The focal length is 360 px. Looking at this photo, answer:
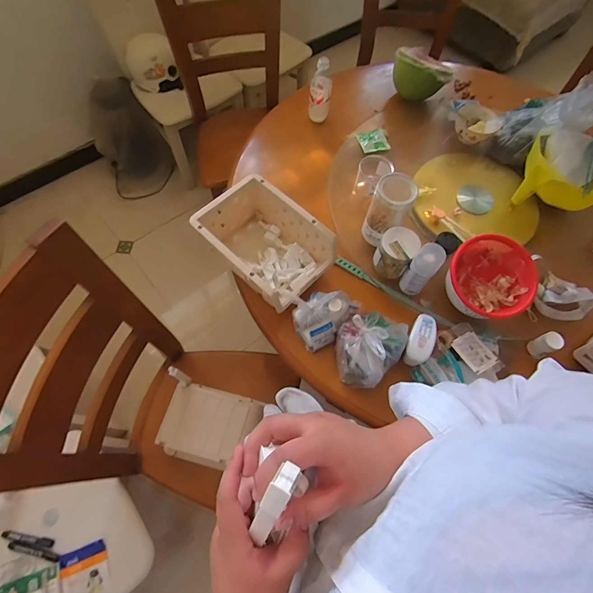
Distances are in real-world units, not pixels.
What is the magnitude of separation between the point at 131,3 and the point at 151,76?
286 mm

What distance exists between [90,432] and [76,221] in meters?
1.406

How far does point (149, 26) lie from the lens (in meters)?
1.555

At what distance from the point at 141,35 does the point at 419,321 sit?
164.6 centimetres

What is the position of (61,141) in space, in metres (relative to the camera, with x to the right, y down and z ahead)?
(-1.209, -0.795, 1.827)

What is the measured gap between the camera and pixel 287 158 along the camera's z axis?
1.019 meters

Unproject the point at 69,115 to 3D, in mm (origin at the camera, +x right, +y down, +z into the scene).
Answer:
(-1125, -897, 1762)

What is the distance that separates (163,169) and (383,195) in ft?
5.077

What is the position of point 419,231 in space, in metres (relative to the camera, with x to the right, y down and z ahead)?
(0.310, -0.163, 0.895)

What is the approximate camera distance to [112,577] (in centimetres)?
86.4

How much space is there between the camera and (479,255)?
760mm

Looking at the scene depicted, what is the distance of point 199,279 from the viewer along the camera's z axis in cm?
179.8

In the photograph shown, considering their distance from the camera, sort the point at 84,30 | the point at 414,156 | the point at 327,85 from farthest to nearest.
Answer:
the point at 84,30
the point at 414,156
the point at 327,85

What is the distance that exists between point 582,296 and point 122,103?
1.901 meters

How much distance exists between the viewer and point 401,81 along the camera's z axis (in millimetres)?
1068

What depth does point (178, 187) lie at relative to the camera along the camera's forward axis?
1.931 meters

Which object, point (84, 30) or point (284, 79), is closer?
point (84, 30)

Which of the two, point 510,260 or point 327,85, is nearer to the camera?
point 510,260

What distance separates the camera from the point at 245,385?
1084 millimetres

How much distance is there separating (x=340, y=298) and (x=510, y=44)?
224.2 centimetres

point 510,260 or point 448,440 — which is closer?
point 448,440

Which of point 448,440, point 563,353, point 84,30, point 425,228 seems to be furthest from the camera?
point 84,30

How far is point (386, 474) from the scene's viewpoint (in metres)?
0.312
